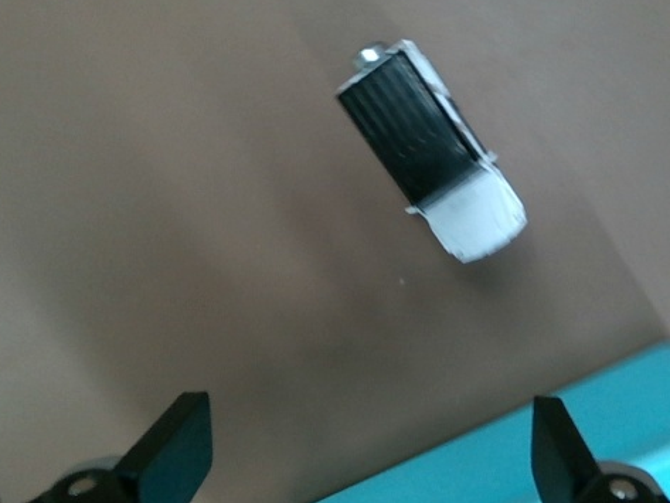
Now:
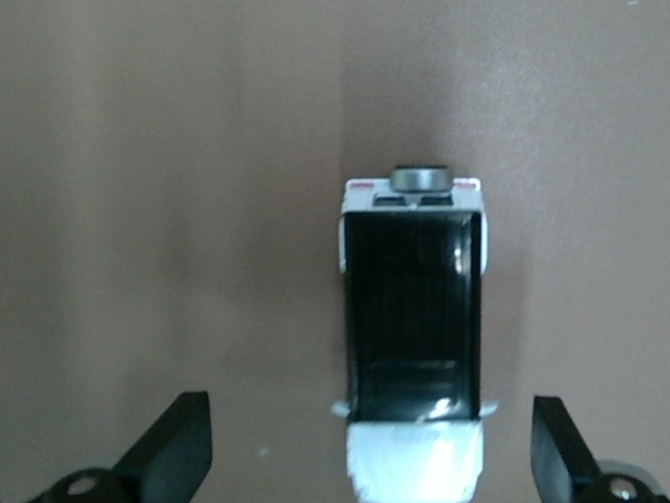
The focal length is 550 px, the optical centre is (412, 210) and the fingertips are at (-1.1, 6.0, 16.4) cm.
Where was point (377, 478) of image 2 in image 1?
[460, 240]
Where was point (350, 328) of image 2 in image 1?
[379, 157]
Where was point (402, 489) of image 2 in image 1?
[479, 238]
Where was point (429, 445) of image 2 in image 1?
[474, 200]
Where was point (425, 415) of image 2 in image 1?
[456, 181]
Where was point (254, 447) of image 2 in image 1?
[395, 277]
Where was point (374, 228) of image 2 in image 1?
[353, 94]
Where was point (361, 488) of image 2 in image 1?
[457, 252]
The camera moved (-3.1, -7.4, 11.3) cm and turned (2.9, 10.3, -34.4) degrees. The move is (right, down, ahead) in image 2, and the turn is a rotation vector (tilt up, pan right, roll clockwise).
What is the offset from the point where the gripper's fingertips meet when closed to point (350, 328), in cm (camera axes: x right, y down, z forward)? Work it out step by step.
Match in image 1: (379, 157)
Lens distortion: small
With the camera's turn undone = (379, 157) rotated by (-2.9, -10.3, 34.4) degrees = (313, 144)
Disparity in y = 144 − 328 = -184 px
Pixels from centre = 144 − 210 = -66 px
Depth = (focal length × move down − pixels from centre × move ahead) ÷ disparity = (550 × (-7.4) − (-66) × 11.3) ÷ (-184) = (-4070 − (-745.8)) ÷ (-184) = -3324.2 ÷ (-184) = 18.1 cm
Right of the camera = (x − centre x) × depth ÷ focal length = (350 − 412) × 18.1 ÷ 550 = -2.0 cm
Down from the camera = (y − centre y) × depth ÷ focal length = (328 − 210) × 18.1 ÷ 550 = 3.9 cm
From the fingertips = (right, down, depth) − fingertips = (-2.0, 3.9, 18.1) − (-1.1, 6.0, 16.4) = (-0.9, -2.1, 1.7) cm
Would closing now pinch that exact spot? no
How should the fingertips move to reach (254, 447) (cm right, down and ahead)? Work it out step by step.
Match in image 1: (395, 277)
Lens distortion: small
With the camera's turn undone = (395, 277) rotated by (-2.9, -10.3, 34.4) degrees = (255, 254)
Disparity in y = 254 − 447 = -193 px
Pixels from centre = 254 − 210 = 44 px
Depth = (focal length × move down − pixels from centre × move ahead) ÷ disparity = (550 × (-7.4) − 44 × 11.3) ÷ (-193) = (-4070 − 497.2) ÷ (-193) = -4567.2 ÷ (-193) = 23.7 cm
Right of the camera = (x − centre x) × depth ÷ focal length = (254 − 412) × 23.7 ÷ 550 = -6.8 cm
Down from the camera = (y − centre y) × depth ÷ focal length = (447 − 210) × 23.7 ÷ 550 = 10.2 cm
From the fingertips = (right, down, depth) − fingertips = (-6.8, 10.2, 23.7) − (-1.1, 6.0, 16.4) = (-5.7, 4.2, 7.3) cm
Would closing now pinch that exact spot? no
